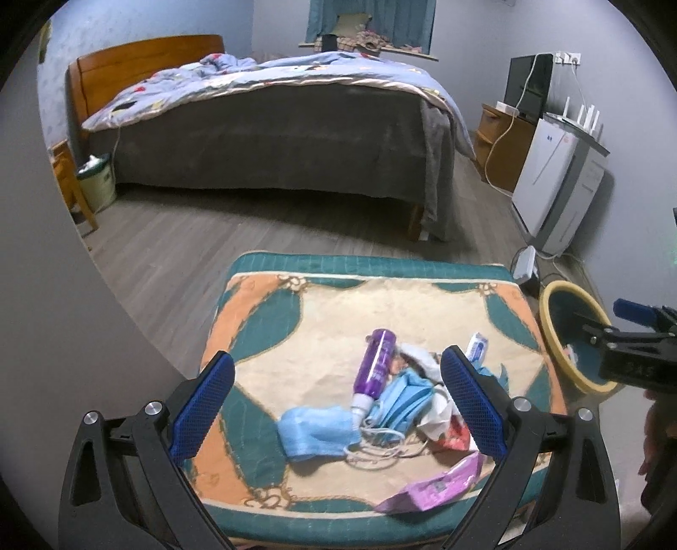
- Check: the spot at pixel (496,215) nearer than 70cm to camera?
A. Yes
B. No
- B
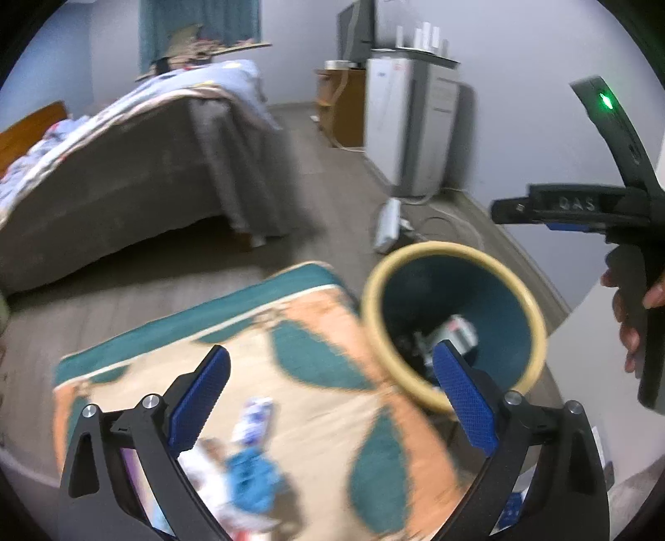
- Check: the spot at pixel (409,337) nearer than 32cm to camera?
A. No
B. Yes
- A
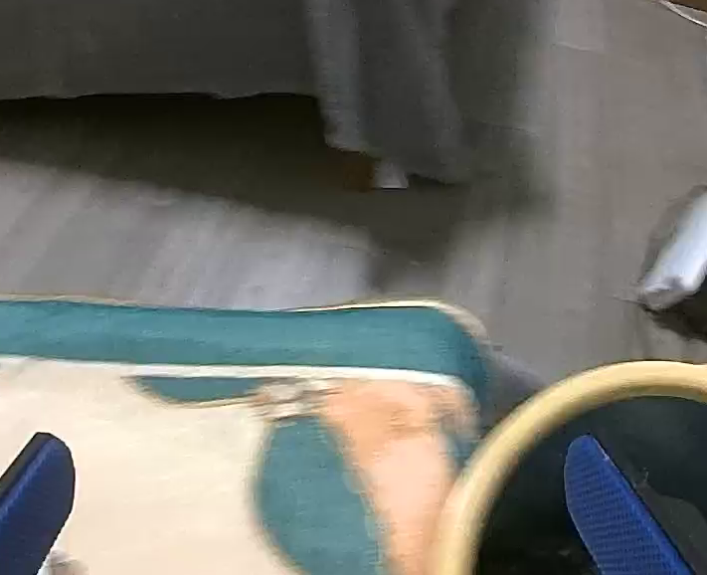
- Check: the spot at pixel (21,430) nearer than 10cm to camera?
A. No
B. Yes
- A
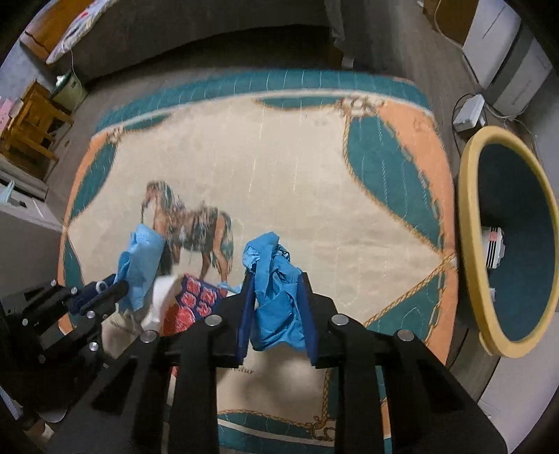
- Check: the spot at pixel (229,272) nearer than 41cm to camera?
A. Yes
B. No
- A
